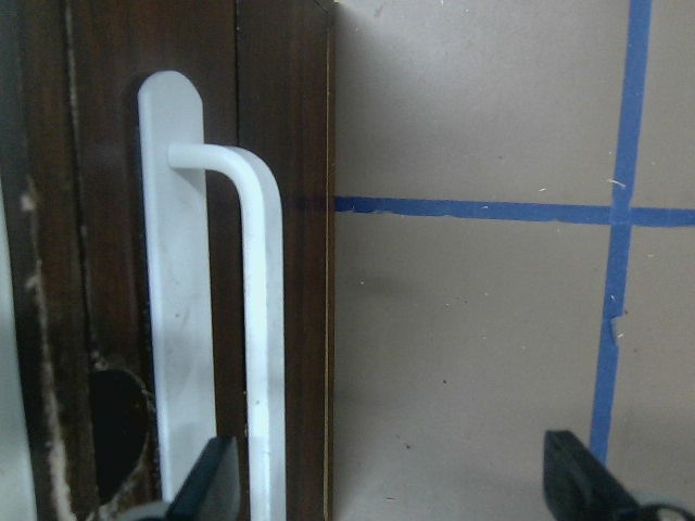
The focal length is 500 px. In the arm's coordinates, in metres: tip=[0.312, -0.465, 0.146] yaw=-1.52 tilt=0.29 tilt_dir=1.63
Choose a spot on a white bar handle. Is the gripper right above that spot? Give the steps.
White bar handle: pixel (177, 160)
Where the gripper would land: (442, 332)
Gap right in the picture ≈ -0.057 m
Gap up in the picture ≈ 0.090 m
Picture right, in the arm's axes = (cos(yaw), sin(yaw)) = (cos(-1.52), sin(-1.52)) = (0.051, -0.999)
Picture up, in the arm's axes = (-sin(yaw), cos(yaw)) = (0.999, 0.051)
Move = gap right × picture right + gap up × picture up = -0.057 × (0.051, -0.999) + 0.090 × (0.999, 0.051) = (0.087, 0.062) m
New position = tip + move = (0.312, -0.465) + (0.087, 0.062) = (0.399, -0.403) m
Distance to move = √(0.087² + 0.062²) = 0.107 m
Lined up (within 0.02 m)? 0.107 ≥ 0.02, so no
